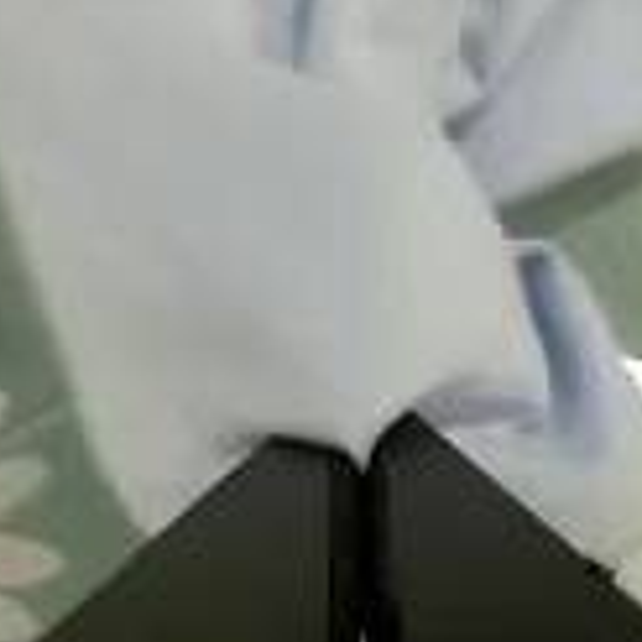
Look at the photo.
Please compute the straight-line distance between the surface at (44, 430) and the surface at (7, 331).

Looks like 2.7 cm.

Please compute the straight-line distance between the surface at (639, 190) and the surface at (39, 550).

Looks like 20.0 cm.

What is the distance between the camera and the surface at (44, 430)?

Its depth is about 32.4 cm.

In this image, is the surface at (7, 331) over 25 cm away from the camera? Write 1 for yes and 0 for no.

1

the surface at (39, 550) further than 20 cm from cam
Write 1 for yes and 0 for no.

1

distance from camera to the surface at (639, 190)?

Around 37.4 cm.

